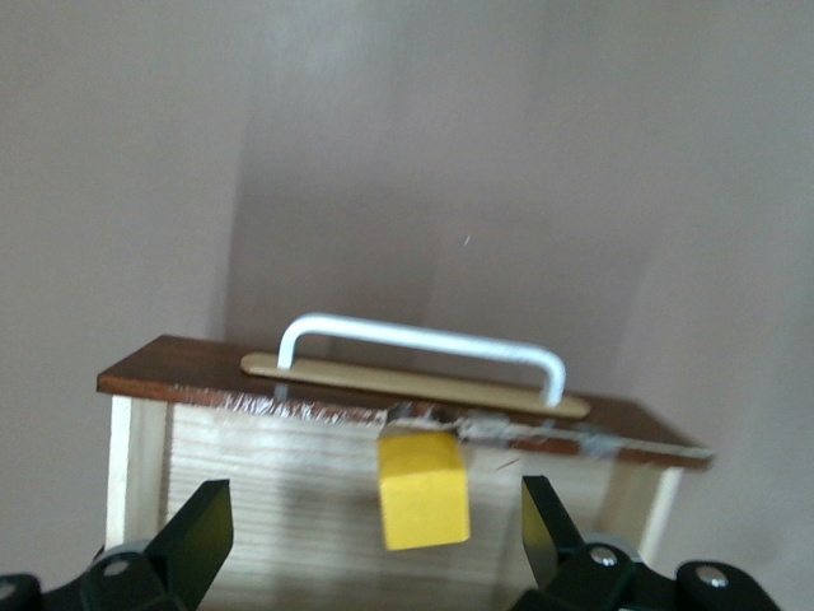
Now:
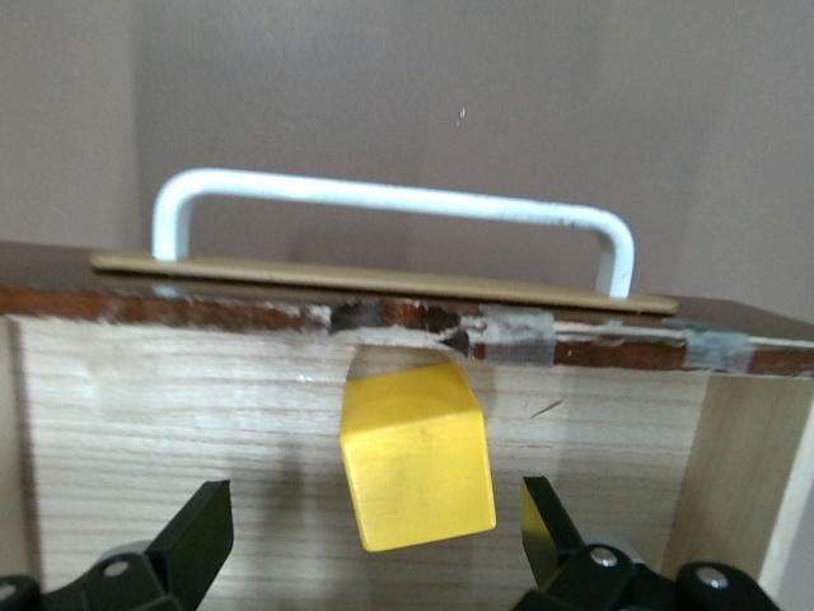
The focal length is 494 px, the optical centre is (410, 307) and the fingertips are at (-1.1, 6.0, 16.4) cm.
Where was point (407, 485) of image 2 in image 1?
[416, 510]
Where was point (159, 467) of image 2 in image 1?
[250, 486]
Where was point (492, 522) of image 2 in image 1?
[466, 537]
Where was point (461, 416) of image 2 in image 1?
[451, 472]
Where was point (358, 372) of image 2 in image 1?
[386, 433]
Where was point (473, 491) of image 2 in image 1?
[456, 518]
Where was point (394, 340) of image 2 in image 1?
[416, 423]
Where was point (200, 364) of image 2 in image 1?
[285, 422]
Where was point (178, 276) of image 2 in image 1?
[292, 381]
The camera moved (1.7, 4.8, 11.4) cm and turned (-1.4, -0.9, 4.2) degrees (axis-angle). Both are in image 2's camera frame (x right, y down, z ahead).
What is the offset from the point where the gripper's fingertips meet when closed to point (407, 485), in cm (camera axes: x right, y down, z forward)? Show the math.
In image 1: (416, 510)
Lens distortion: small
Corrected for the turn = (416, 510) rotated by (1.4, 0.9, -4.2) degrees = (438, 495)
Disparity in x = 438 - 407 = 31 px
Pixels from centre = 438 - 410 = 28 px
Depth = (focal length · move right - pixels from centre · move ahead) / disparity = (494 · 1.7 - 28 · 11.4) / 31 = (839.8 - 319.2) / 31 = 520.6 / 31 = 16.8 cm
Right of the camera = (x - centre x) · depth / focal length = (407 - 410) · 16.8 / 494 = -0.1 cm
Down from the camera = (y - centre y) · depth / focal length = (485 - 307) · 16.8 / 494 = 6.1 cm
Offset = (right, down, depth) - fingertips = (-0.1, 6.1, 16.8) - (-1.1, 6.0, 16.4) = (1.0, 0.1, 0.4) cm
If I closed now, would that point be between the fingertips? yes
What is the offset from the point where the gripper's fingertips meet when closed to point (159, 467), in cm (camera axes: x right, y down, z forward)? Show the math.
In image 1: (250, 486)
Lens distortion: small
Corrected for the turn = (250, 486) rotated by (1.4, 0.9, -4.2) degrees = (273, 482)
Disparity in x = 273 - 159 = 114 px
Pixels from centre = 273 - 410 = -137 px
Depth = (focal length · move right - pixels from centre · move ahead) / disparity = (494 · 1.7 - (-137) · 11.4) / 114 = (839.8 - (-1561.8)) / 114 = 2401.6 / 114 = 21.1 cm
Right of the camera = (x - centre x) · depth / focal length = (159 - 410) · 21.1 / 494 = -10.7 cm
Down from the camera = (y - centre y) · depth / focal length = (467 - 307) · 21.1 / 494 = 6.8 cm
Offset = (right, down, depth) - fingertips = (-10.7, 6.8, 21.1) - (-1.1, 6.0, 16.4) = (-9.6, 0.8, 4.7) cm
If I closed now, would that point be between the fingertips? no
